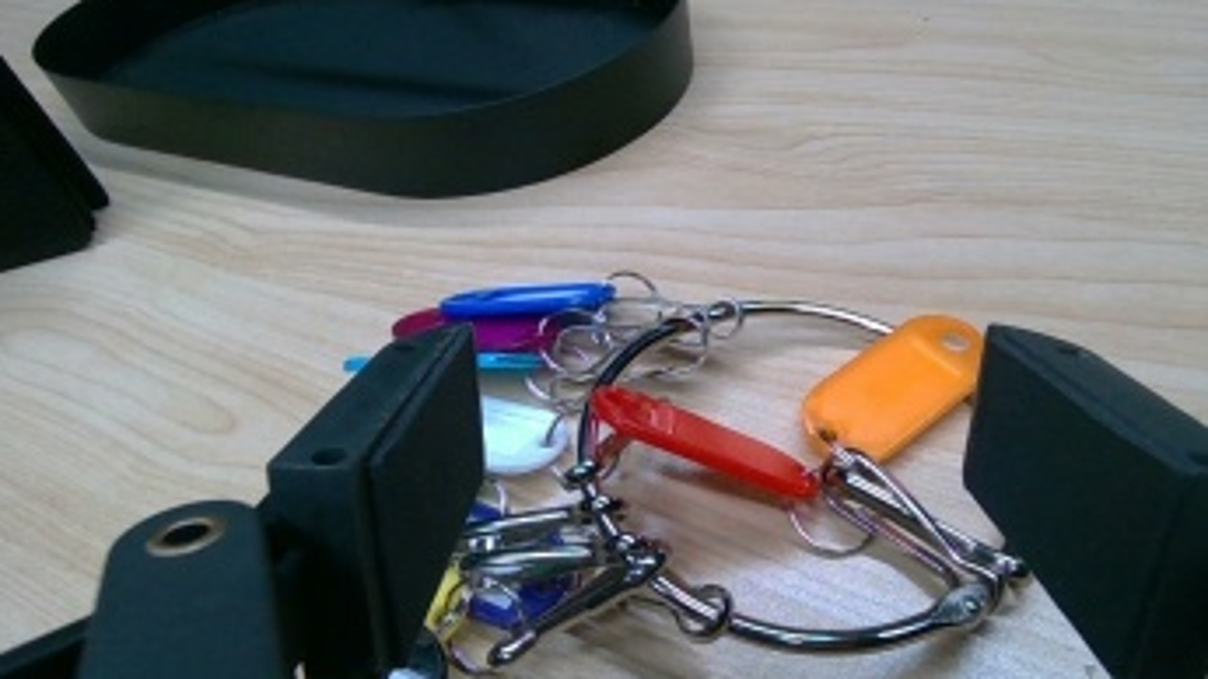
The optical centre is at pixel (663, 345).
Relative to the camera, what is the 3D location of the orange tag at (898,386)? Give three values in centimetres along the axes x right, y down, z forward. (4.9, 0.9, 16.0)
